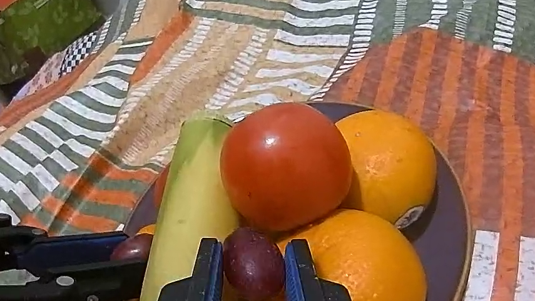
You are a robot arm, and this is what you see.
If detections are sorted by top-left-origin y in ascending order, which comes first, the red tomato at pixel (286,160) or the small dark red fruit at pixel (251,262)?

The red tomato

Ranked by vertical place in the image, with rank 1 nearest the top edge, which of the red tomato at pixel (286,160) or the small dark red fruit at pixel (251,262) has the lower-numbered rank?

The red tomato

